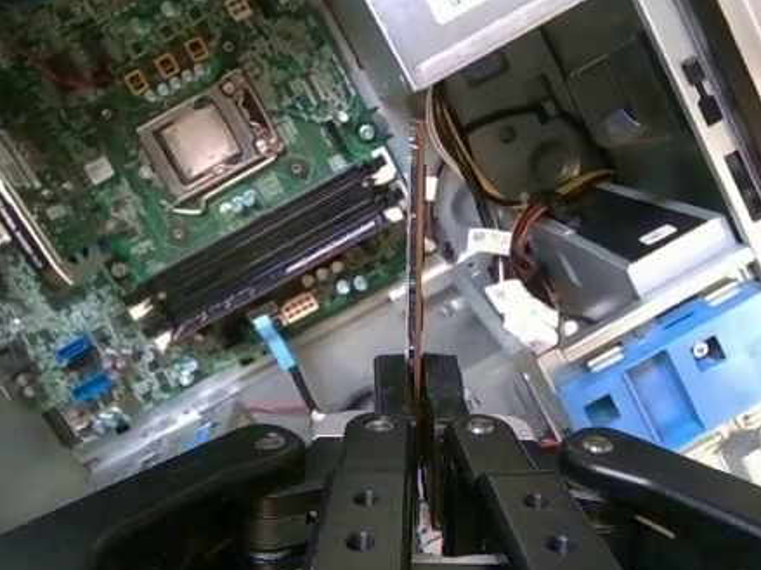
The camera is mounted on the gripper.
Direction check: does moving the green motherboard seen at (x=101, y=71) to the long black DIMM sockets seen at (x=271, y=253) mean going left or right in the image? right
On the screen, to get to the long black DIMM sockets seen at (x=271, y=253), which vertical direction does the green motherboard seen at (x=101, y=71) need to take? down
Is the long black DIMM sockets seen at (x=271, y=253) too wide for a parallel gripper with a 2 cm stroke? yep
